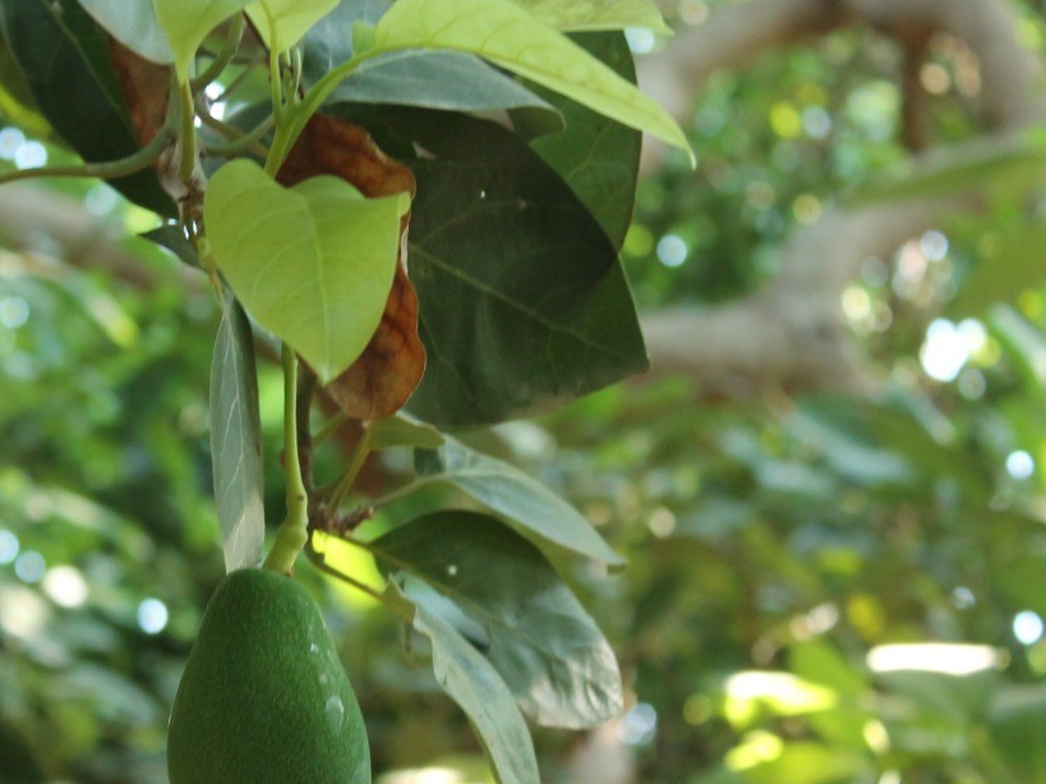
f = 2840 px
So how far is the young light green leaf @ [517, 50] from the large dark green leaf @ [585, 128]? Answer in m.
0.162 meters.

Does point [520, 42] lie beyond 0.5 meters of the camera?
Yes.

camera to the large dark green leaf @ [585, 128] distance pls
Answer in m.
0.889 meters.

need distance the green avocado fruit @ [267, 733] to the brown dried leaf @ [401, 305]
Answer in m.
0.125 meters.

what depth is the brown dried leaf @ [401, 305] at
Answer in m.
0.796 meters.

Who's closer to the camera, point [284, 766] or point [88, 93]?
Point [284, 766].

Check whether the distance from the camera to the green avocado fruit @ [267, 733] is below 0.6 meters.
No.

